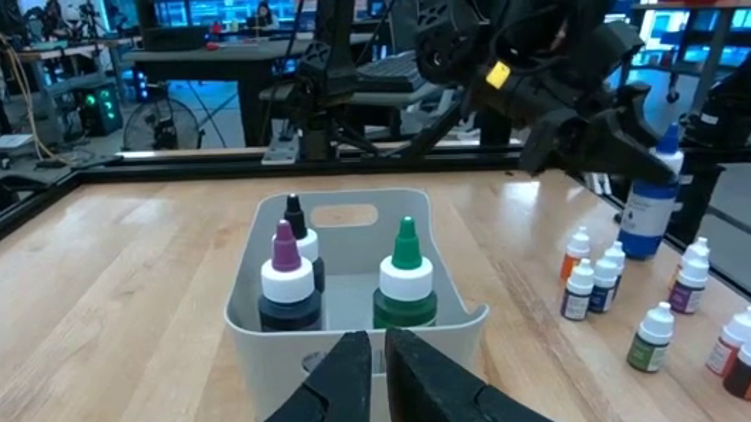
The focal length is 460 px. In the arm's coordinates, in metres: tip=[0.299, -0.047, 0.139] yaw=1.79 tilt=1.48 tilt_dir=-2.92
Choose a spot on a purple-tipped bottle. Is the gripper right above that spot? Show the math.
Purple-tipped bottle: pixel (290, 296)
Where the gripper would land: below the image
Offset right in the image: about -0.032 m
Offset up in the image: about 0.117 m
Image right, in the arm's axes = (cos(yaw), sin(yaw)) = (cos(1.79), sin(1.79)) = (-0.217, 0.976)
Image up, in the arm's axes = (-sin(yaw), cos(yaw)) = (-0.976, -0.217)
Move = offset right * image right + offset up * image up = -0.032 * (-0.217, 0.976) + 0.117 * (-0.976, -0.217) = (-0.107, -0.057) m
Target = tip + move = (0.299, -0.047) + (-0.107, -0.057) = (0.192, -0.104) m
Length of the move = sqrt((-0.107)^2 + (-0.057)^2) = 0.121 m
Lined up (within 0.02 m)? 0.121 >= 0.02, so no
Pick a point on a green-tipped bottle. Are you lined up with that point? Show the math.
Green-tipped bottle: pixel (403, 296)
Where the gripper would land: below the image
Offset right in the image: about 0.028 m
Offset up in the image: about 0.120 m
Image right, in the arm's axes = (cos(yaw), sin(yaw)) = (cos(1.79), sin(1.79)) = (-0.217, 0.976)
Image up, in the arm's axes = (-sin(yaw), cos(yaw)) = (-0.976, -0.217)
Move = offset right * image right + offset up * image up = 0.028 * (-0.217, 0.976) + 0.120 * (-0.976, -0.217) = (-0.123, 0.001) m
Target = tip + move = (0.299, -0.047) + (-0.123, 0.001) = (0.176, -0.046) m
Length of the move = sqrt((-0.123)^2 + 0.001^2) = 0.123 m
Lined up (within 0.02 m)? 0.123 >= 0.02, so no
